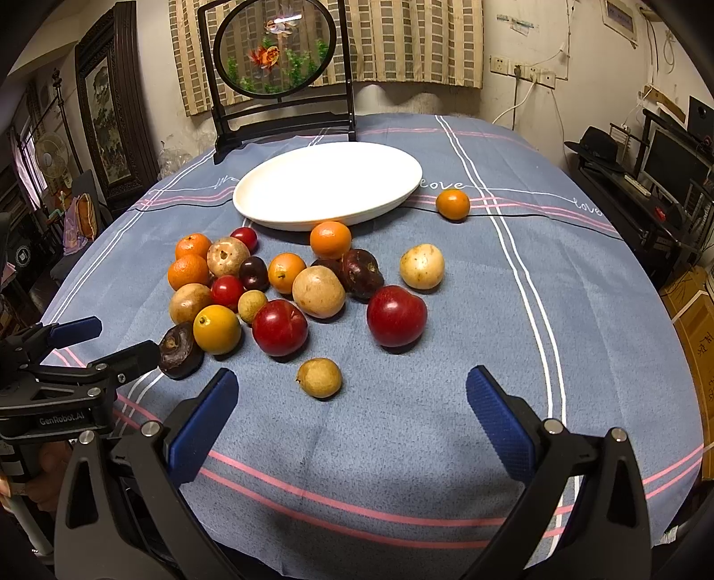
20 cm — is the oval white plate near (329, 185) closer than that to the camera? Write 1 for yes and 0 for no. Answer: 0
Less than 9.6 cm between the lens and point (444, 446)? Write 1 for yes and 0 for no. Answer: 0
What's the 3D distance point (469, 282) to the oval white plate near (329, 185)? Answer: About 24.3 cm
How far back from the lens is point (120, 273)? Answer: About 29.1 cm
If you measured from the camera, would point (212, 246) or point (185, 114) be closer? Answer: Point (212, 246)
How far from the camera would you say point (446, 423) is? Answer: About 14.7 cm
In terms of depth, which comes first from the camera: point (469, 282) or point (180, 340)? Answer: Point (180, 340)
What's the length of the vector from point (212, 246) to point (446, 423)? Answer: About 25.7 cm
